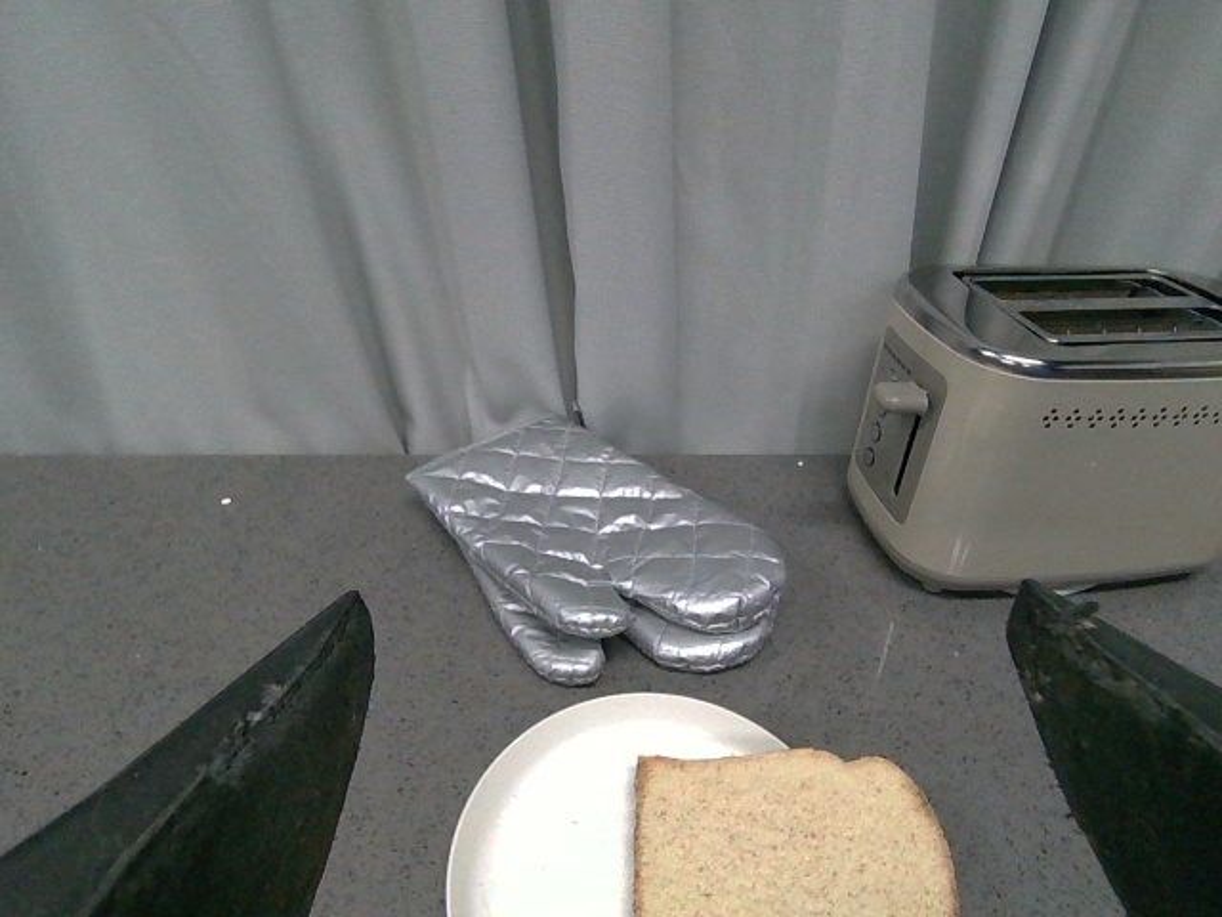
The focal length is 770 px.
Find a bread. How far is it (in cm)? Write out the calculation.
Position in the image: (804, 831)
Opposite edges: (636, 832), (942, 832)
Size in the image = 942 - 636 = 306 px
Actual size ≈ 13.9 cm
Depth = focal length · actual size / size in the image = 770 · 13.9 / 306 = 35.0 cm
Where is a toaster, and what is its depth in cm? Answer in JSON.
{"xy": [1037, 440], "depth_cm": 44.5}
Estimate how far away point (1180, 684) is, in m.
0.076
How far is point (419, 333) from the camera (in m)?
0.624
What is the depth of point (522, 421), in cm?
65.8
